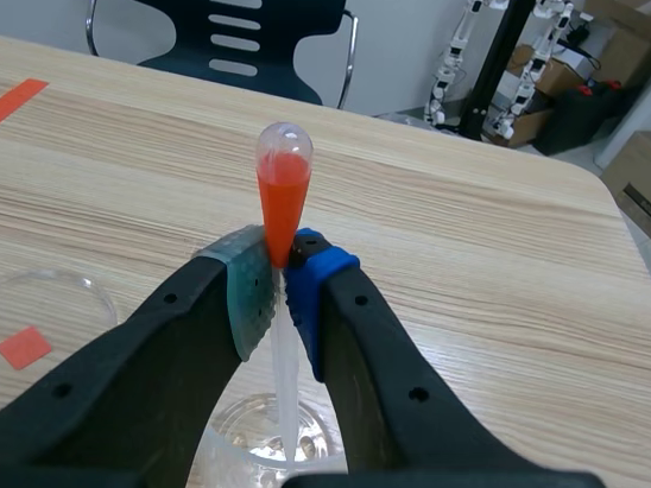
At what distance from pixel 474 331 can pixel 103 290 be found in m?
0.226

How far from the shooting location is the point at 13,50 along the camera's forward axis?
434 millimetres

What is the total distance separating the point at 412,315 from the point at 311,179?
0.138m

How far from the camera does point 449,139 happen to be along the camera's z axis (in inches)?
17.33

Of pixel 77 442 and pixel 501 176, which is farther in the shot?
pixel 501 176

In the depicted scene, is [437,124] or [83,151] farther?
[437,124]

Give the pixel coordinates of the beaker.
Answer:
[252, 443]

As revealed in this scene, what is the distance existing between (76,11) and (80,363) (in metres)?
1.157

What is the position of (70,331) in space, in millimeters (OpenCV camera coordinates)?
(-137, 47, 248)

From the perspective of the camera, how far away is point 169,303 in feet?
0.253

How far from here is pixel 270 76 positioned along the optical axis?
1030mm

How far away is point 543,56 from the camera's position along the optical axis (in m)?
1.519

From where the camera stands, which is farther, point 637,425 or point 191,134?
point 191,134

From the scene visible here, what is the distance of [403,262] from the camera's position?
1.060 feet

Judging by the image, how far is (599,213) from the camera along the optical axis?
0.399m

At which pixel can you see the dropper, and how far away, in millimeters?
(283, 185), 88 millimeters

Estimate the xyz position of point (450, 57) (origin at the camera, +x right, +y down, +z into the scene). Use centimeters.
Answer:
(41.7, -62.1, 152.9)

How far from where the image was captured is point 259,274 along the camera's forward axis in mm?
102

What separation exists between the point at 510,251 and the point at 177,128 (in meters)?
0.285
